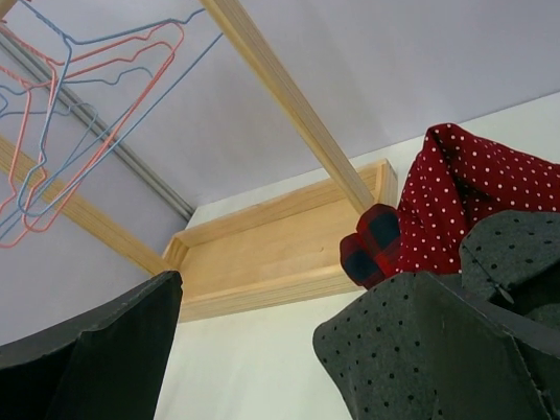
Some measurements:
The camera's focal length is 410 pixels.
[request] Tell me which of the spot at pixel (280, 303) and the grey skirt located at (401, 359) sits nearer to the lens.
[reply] grey skirt located at (401, 359)
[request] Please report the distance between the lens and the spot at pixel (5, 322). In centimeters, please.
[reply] 80.8
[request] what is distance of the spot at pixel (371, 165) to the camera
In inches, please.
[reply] 28.8
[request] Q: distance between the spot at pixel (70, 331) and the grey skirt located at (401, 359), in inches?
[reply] 12.0
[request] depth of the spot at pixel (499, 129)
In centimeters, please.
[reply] 67.9
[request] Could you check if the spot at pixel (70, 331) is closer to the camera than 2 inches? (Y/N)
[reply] N
